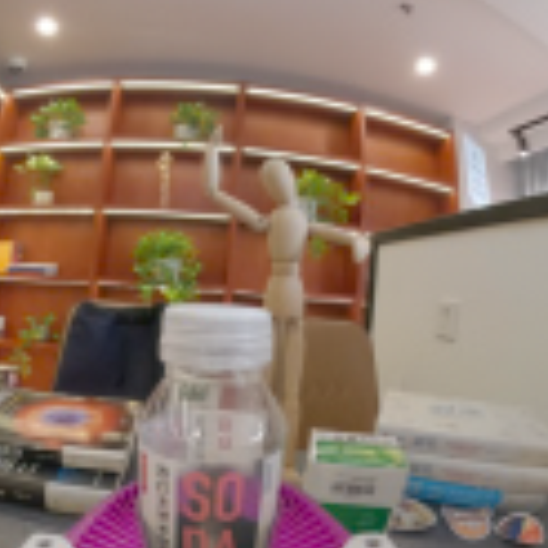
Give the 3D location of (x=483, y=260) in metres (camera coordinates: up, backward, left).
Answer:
(0.043, -0.762, -0.463)

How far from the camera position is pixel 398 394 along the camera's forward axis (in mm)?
480

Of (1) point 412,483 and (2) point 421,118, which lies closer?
(1) point 412,483

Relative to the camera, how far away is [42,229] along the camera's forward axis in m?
2.176

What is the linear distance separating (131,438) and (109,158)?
2112mm

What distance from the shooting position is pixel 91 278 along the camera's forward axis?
2.040 metres

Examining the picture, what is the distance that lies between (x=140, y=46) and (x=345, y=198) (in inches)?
61.27

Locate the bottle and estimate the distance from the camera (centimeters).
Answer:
[211, 487], 8.7 centimeters

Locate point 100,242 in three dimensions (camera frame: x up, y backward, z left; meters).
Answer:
(0.197, -2.054, 0.973)

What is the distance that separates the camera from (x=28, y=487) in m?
0.242

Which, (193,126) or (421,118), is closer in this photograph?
(193,126)

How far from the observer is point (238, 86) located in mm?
2247

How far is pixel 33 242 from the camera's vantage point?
216.2 centimetres

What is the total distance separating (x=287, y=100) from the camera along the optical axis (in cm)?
234.2

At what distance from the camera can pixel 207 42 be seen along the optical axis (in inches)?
79.40

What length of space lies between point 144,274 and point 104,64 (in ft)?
4.804

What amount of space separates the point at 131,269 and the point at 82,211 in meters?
0.471

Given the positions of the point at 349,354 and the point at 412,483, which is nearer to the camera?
the point at 412,483
